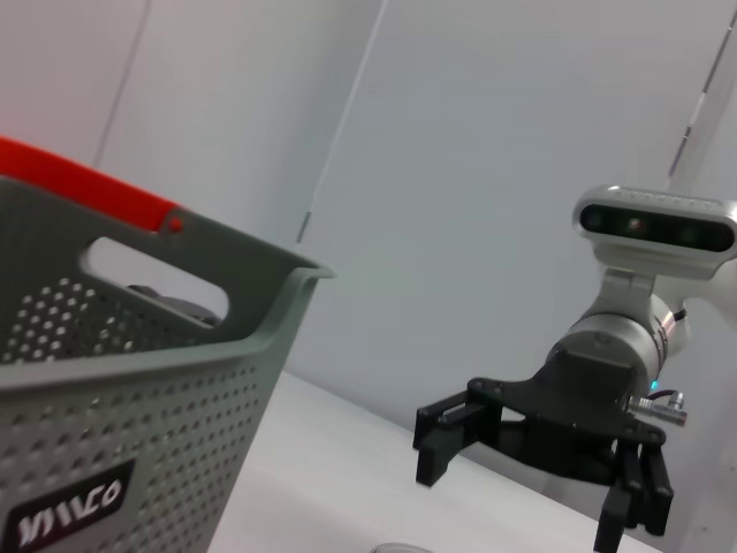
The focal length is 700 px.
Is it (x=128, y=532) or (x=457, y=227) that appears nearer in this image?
(x=128, y=532)

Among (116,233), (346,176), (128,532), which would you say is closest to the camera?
(128,532)

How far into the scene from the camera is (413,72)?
2.816ft

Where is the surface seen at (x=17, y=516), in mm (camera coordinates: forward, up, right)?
(215, -71, -104)

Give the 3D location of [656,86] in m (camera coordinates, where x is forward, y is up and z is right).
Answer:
(0.793, 0.218, 0.331)

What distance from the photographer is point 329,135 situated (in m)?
0.879

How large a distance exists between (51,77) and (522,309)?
556 mm

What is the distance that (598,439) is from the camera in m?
0.353

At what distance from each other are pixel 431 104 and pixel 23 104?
0.501 meters

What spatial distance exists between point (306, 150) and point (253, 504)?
47.0cm

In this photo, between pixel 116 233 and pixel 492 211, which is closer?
pixel 116 233

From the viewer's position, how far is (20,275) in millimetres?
460

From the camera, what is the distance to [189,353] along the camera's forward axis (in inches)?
10.39

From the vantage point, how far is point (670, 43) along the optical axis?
79.0 cm

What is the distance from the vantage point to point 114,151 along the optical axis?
0.559 meters

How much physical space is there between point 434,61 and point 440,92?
0.039 metres

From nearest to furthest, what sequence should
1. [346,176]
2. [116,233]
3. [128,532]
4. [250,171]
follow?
[128,532], [116,233], [250,171], [346,176]

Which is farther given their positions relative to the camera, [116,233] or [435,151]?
[435,151]

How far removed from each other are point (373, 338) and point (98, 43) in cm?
48.0

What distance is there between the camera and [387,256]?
86.6 centimetres

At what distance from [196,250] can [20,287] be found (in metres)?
0.126

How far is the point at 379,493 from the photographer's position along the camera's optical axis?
2.012 ft

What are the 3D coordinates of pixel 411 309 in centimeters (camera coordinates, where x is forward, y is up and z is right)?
(85.9, -3.5, 6.2)
